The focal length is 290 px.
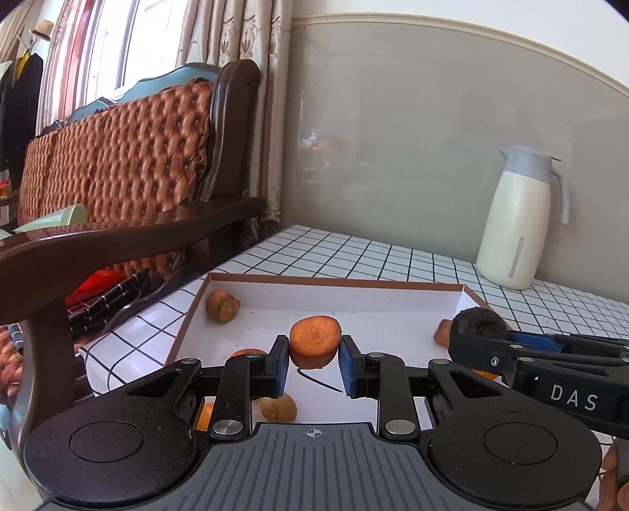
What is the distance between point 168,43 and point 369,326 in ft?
4.211

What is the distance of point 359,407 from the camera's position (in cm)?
22.1

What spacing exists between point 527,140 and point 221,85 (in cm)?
67.1

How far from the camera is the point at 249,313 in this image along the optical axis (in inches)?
12.99

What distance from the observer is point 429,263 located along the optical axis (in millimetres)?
553

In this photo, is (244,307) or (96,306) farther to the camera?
(96,306)

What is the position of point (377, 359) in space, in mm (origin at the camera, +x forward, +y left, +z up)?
(101, -23, -31)

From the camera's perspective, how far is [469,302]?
0.343 metres

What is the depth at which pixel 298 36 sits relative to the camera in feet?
1.844

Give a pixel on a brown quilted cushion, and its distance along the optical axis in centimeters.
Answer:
(130,157), 60.3 centimeters

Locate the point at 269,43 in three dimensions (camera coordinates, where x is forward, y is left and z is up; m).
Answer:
(0.549, 0.111, 0.553)

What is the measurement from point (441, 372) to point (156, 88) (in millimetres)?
886

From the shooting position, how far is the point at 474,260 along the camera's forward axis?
60.6 centimetres

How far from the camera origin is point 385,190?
63.6 cm

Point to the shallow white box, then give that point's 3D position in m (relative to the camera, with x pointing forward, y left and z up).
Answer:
(385, 284), at (0.348, -0.086, -0.015)

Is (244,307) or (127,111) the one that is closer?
(244,307)

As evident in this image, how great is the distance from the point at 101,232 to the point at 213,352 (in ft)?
0.661

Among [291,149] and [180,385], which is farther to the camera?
[291,149]

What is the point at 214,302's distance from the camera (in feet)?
0.964

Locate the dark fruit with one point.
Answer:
(480, 320)
